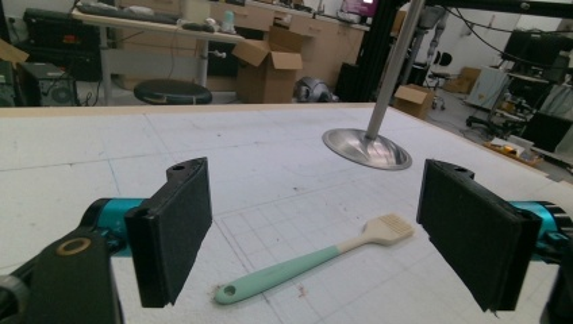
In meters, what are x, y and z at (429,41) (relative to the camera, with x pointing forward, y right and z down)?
(3.551, 1.734, -1.474)

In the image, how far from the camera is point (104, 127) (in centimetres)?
37.6

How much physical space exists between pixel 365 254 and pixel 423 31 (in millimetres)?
3696

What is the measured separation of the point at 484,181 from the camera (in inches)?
18.07

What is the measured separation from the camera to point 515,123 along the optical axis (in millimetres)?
3055

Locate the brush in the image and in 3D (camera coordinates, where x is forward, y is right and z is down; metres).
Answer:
[307, 263], at (0.234, 0.017, 0.082)

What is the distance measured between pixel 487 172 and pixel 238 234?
18.12 inches

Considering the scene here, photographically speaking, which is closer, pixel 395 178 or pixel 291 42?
pixel 395 178

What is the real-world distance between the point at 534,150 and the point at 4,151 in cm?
360.7

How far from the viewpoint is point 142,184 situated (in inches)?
11.36

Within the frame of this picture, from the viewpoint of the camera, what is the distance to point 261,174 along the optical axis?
0.35 m

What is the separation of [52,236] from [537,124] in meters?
3.67

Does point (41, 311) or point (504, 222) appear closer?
point (41, 311)

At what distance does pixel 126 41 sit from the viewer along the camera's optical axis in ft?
6.74

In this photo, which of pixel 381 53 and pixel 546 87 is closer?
pixel 381 53

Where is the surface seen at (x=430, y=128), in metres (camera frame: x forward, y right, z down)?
(0.674, 0.331, -0.076)

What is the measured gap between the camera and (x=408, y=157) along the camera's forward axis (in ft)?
1.56

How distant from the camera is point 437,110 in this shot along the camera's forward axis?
11.482ft
